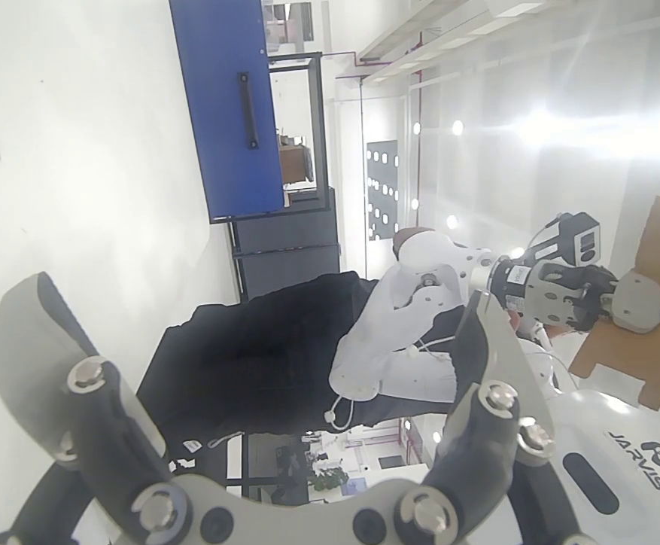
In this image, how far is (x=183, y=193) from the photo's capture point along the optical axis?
0.501 meters

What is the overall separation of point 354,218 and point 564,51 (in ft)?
13.673

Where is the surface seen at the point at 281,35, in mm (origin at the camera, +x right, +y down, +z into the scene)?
(-838, -4159, 6199)

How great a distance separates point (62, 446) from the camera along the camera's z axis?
6.9 centimetres

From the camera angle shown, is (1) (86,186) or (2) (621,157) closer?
(1) (86,186)

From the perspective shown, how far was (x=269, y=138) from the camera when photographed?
28.02 inches

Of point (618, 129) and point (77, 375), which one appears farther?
point (618, 129)

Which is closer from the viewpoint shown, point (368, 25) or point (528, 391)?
point (528, 391)

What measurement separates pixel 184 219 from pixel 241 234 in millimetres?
4837

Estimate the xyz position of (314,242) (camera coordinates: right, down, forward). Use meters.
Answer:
(-0.224, -0.418, 5.081)

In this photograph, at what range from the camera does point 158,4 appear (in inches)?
18.51

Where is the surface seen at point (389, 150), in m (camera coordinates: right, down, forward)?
(1.203, -2.470, 7.459)

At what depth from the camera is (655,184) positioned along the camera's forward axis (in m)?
4.202

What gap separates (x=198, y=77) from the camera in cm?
62.0

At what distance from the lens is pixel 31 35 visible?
187mm

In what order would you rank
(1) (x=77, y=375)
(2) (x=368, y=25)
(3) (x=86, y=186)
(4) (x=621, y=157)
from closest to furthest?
(1) (x=77, y=375) < (3) (x=86, y=186) < (4) (x=621, y=157) < (2) (x=368, y=25)

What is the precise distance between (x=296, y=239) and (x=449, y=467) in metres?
5.053

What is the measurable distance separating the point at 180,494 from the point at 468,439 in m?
0.057

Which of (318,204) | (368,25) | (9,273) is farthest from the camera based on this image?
(368,25)

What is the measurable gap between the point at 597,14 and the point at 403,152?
11.733ft

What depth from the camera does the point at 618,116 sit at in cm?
445.2

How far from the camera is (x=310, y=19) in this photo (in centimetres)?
629.3

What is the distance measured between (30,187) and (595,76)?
616.2cm
